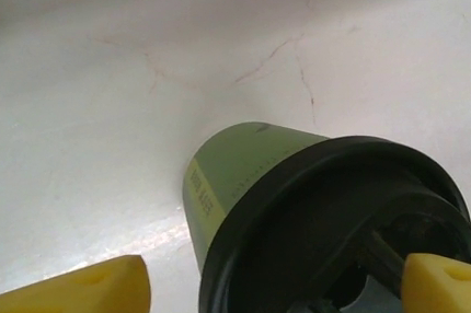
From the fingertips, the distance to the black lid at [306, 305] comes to 1.2 cm.
